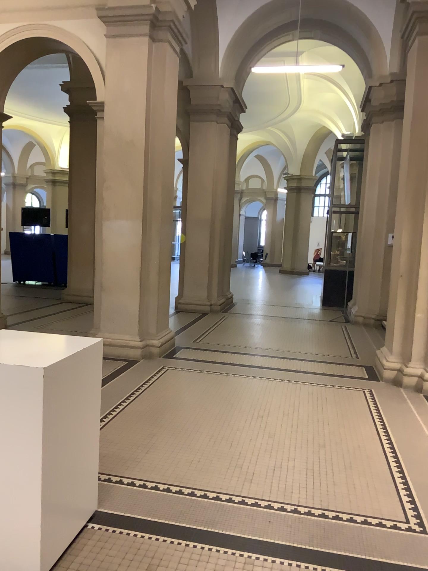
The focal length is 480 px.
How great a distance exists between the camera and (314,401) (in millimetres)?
4625

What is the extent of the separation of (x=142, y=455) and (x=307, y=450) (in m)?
1.22

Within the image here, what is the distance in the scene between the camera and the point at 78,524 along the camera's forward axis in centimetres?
246

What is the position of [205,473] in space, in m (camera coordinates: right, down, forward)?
(-0.05, 1.28, 3.15)

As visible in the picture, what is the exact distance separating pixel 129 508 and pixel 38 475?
0.87 m

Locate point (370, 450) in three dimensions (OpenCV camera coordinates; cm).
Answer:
(120, 130, 362)

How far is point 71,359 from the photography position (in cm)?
227

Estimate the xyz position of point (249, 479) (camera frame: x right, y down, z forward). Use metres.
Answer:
(0.24, 1.30, 3.09)

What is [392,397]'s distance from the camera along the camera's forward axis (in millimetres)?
4828

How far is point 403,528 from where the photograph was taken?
265 cm

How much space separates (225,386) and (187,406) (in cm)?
71

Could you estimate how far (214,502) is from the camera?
2818 millimetres

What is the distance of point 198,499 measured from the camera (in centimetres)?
283

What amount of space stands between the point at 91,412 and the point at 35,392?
0.55 metres

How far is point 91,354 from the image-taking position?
2.49 meters

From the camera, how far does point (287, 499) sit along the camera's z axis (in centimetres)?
288
